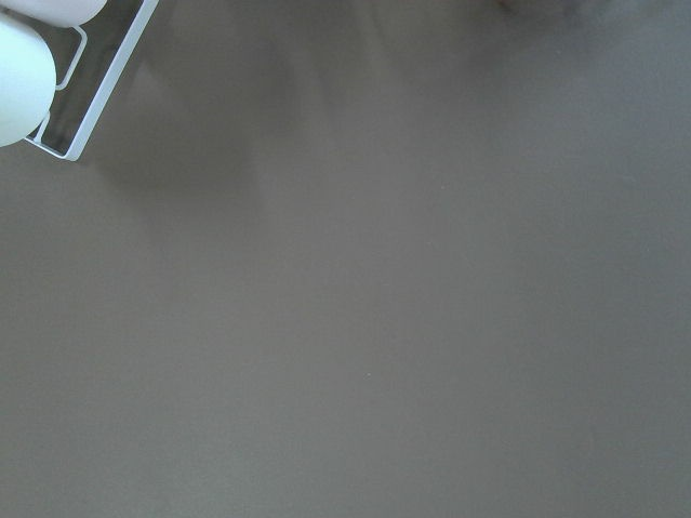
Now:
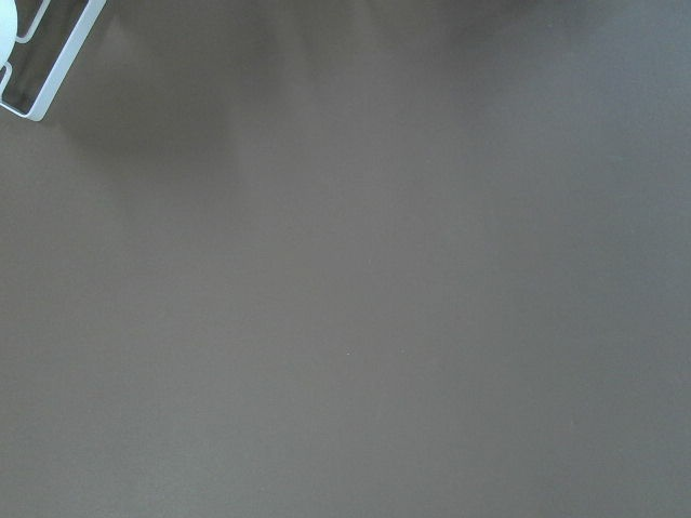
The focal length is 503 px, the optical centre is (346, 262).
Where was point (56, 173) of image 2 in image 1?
[92, 209]
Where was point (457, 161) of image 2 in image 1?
[471, 187]
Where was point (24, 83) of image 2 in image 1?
[61, 127]
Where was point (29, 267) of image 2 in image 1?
[68, 298]
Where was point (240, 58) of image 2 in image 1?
[260, 96]
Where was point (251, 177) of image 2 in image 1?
[273, 208]
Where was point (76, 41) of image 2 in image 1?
[107, 86]
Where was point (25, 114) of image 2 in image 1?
[63, 155]
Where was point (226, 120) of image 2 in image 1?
[248, 155]
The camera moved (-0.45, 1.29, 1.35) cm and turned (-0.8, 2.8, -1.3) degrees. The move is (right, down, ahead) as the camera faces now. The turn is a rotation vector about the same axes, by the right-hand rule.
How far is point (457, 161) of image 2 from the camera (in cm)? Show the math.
Same point in image 1: (471, 187)
Lens distortion: small
Without the rotation = (471, 187) rotated by (0.8, -2.8, 1.3) degrees = (447, 183)
Shift in y = 183 − 161 = 22 px
Pixels from centre = 183 − 262 = -79 px
Depth = (focal length × move down − pixels from centre × move ahead) / shift = (503 × 1.29 − (-79) × 1.35) / 22 = (648.87 − (-106.65)) / 22 = 755.52 / 22 = 34.3 cm
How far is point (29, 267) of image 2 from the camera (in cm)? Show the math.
Same point in image 1: (68, 298)
Lens distortion: small
Without the rotation = (68, 298) rotated by (0.8, -2.8, 1.3) degrees = (35, 285)
Shift in y = 285 − 267 = 18 px
Pixels from centre = 285 − 262 = 23 px
Depth = (focal length × move down − pixels from centre × move ahead) / shift = (503 × 1.29 − 23 × 1.35) / 18 = (648.87 − 31.05) / 18 = 617.82 / 18 = 34.3 cm
